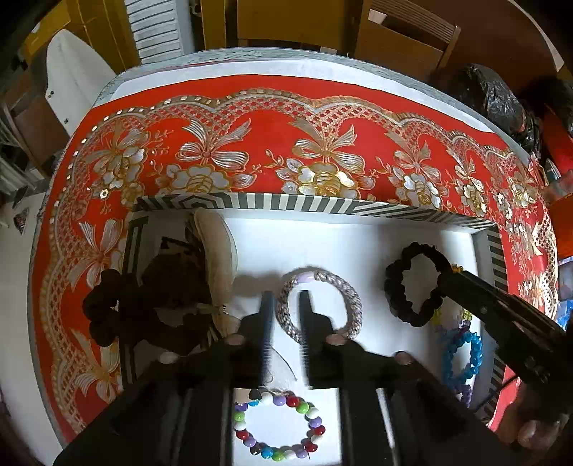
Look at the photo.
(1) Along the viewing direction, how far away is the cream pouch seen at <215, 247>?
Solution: 11.9 cm
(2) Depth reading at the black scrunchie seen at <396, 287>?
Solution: 15.2 cm
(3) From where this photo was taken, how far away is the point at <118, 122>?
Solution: 18.1 cm
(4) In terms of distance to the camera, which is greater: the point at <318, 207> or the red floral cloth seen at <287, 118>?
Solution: the red floral cloth seen at <287, 118>
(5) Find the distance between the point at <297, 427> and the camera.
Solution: 12.0 cm
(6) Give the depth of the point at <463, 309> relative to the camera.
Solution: 16.0 cm
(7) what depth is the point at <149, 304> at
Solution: 10.2 cm
